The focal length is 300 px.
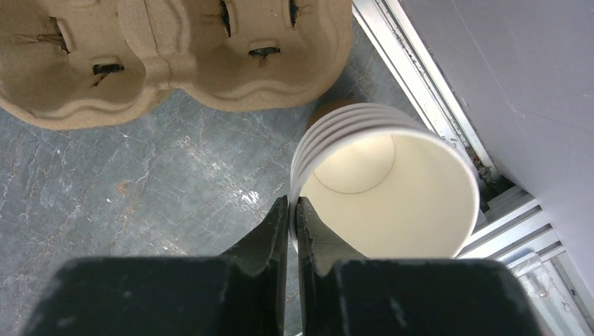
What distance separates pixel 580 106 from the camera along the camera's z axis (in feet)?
0.506

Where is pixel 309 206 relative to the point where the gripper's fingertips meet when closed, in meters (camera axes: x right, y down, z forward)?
(0.008, -0.001, -0.022)

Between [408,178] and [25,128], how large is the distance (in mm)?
318

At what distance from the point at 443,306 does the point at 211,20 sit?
0.652 feet

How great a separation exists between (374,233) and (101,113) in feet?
0.591

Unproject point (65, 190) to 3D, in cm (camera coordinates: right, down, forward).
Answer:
(-22.2, 2.1, 28.9)

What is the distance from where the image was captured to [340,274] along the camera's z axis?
36 millimetres

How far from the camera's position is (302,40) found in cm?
20.3

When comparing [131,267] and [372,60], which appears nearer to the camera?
[131,267]

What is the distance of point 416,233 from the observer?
0.553ft

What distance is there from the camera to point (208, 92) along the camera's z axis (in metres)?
0.178

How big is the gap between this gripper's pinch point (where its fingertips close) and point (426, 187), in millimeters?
78

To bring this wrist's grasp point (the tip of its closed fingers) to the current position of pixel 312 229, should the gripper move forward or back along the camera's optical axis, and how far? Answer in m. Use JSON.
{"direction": "back", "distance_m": 0.050}

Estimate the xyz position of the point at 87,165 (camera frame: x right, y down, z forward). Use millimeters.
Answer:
(-193, -3, 279)

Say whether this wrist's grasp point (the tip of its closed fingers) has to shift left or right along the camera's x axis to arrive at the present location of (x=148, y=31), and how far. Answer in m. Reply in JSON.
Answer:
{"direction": "left", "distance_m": 0.078}

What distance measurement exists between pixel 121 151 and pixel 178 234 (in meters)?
0.099

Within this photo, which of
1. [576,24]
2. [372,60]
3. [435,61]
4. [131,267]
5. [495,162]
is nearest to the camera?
[131,267]

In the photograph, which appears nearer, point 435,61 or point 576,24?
point 576,24

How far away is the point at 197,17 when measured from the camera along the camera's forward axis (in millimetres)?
171

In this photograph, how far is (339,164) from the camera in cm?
20.8

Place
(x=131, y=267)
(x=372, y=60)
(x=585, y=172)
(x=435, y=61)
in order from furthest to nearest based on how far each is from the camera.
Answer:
1. (x=435, y=61)
2. (x=372, y=60)
3. (x=585, y=172)
4. (x=131, y=267)

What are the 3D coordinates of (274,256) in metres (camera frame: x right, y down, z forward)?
(-0.006, 0.023, 0.079)

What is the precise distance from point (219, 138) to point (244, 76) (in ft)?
0.318

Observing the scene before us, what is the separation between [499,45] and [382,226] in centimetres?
13.2

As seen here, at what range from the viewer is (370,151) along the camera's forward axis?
0.657 ft

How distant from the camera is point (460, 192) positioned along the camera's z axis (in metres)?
0.146
